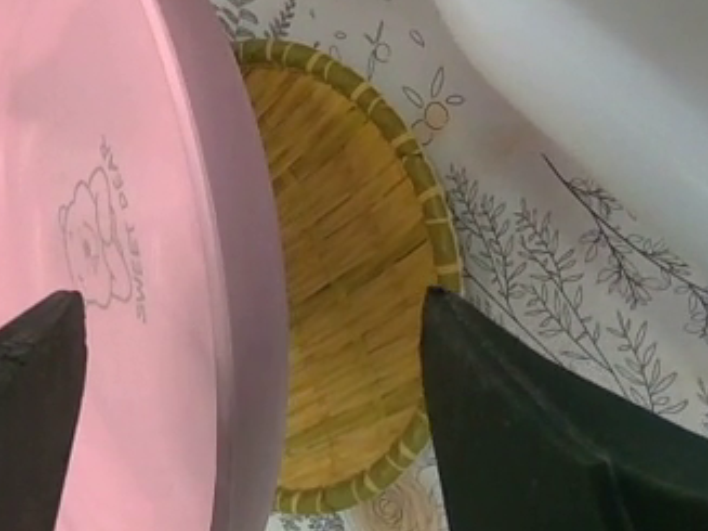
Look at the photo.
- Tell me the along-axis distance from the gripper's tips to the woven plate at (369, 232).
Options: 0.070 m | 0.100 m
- 0.100 m
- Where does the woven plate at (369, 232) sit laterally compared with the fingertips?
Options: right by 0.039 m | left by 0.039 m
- right by 0.039 m
